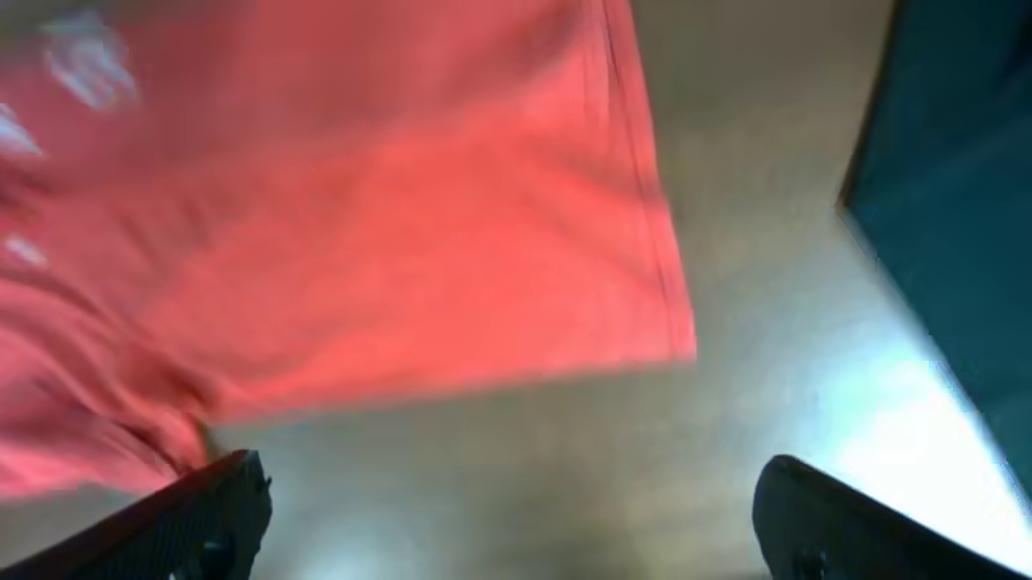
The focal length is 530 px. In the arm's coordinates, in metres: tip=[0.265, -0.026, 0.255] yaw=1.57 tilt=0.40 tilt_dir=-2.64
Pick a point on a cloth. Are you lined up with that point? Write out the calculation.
Cloth: at (334, 216)
Spot straight below the gripper: (591, 311)
Gap right in the picture ≈ -0.185 m
Gap up in the picture ≈ 0.064 m
Picture right, in the arm's axes = (cos(yaw), sin(yaw)) = (cos(1.57), sin(1.57)) = (0.001, 1.000)
Picture up, in the arm's axes = (-sin(yaw), cos(yaw)) = (-1.000, 0.001)
Move = gap right × picture right + gap up × picture up = -0.185 × (0.001, 1.000) + 0.064 × (-1.000, 0.001) = (-0.064, -0.185) m
Goal = tip + move = (0.265, -0.026) + (-0.064, -0.185) = (0.201, -0.211) m
Distance to move = √((-0.064)² + (-0.185)²) = 0.196 m
Lined up (within 0.02 m)? 0.196 ≥ 0.02, so no
